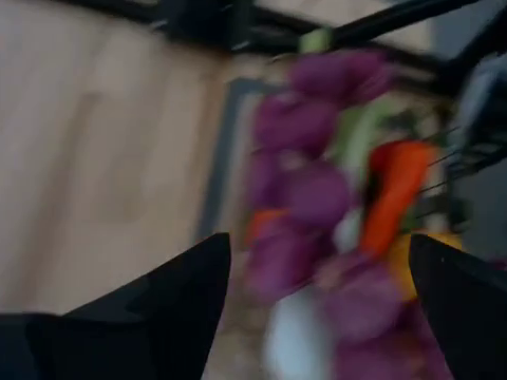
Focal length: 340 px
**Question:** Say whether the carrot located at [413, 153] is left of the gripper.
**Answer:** no

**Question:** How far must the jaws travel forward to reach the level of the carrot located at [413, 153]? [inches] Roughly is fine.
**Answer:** 9

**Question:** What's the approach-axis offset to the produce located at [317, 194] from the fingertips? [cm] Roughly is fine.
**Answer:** 8

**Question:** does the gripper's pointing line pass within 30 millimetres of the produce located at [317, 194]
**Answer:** yes

